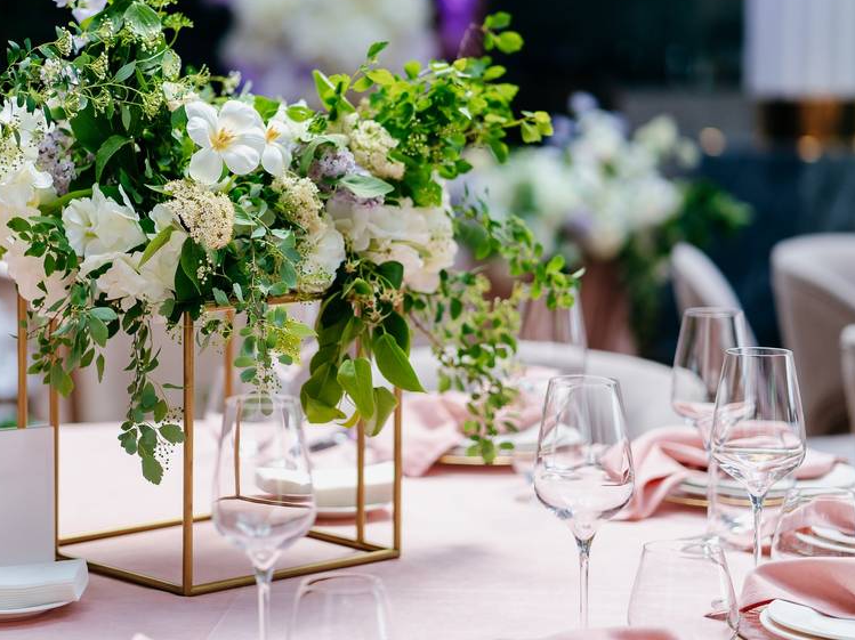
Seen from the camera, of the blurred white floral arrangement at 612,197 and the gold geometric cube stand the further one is the blurred white floral arrangement.
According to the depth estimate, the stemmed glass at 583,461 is 1.72 metres from the camera.
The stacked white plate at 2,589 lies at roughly 1.79 metres from the camera.
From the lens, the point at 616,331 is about 4.31 metres away.
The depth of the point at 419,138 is 1.93 metres.
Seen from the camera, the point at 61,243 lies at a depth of 1.77 metres.
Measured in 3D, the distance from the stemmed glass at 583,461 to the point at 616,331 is 2.62 metres.
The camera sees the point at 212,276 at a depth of 1.79 metres.
